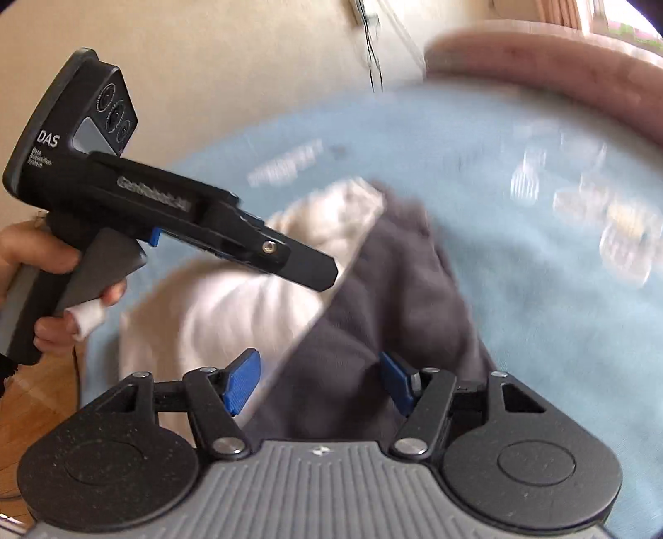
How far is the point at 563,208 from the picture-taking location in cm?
26.2

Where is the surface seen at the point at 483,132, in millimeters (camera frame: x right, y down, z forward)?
(273, -255, 423)

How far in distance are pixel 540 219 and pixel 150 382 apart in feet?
1.151

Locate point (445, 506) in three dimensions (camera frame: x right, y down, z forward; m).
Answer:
(0.021, 0.037, 0.039)

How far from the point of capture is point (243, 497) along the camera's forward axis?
0.139ft

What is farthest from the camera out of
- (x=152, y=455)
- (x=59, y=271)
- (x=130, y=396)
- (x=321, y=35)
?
(x=321, y=35)

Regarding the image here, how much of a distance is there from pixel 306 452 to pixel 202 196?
13.9 centimetres

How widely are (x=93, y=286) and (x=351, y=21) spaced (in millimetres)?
1543

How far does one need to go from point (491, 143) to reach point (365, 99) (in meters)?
0.441

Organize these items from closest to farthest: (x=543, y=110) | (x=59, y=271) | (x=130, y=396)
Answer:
(x=130, y=396) → (x=59, y=271) → (x=543, y=110)

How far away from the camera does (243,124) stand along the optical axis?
114.8 cm

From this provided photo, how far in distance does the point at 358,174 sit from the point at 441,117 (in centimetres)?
27.5

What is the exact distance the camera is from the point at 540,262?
22.6 centimetres

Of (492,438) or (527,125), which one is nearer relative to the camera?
(492,438)

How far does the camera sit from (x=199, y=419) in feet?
0.210

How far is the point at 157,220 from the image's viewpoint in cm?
15.0

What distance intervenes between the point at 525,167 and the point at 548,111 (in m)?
0.349

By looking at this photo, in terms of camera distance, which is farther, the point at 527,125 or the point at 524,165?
the point at 527,125

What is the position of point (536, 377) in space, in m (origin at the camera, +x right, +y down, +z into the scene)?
(0.145, 0.063, 0.164)

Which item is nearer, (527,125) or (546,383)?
(546,383)

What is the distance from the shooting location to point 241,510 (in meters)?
0.039

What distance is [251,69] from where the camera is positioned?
1027 mm

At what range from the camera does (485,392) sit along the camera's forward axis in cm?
7.7
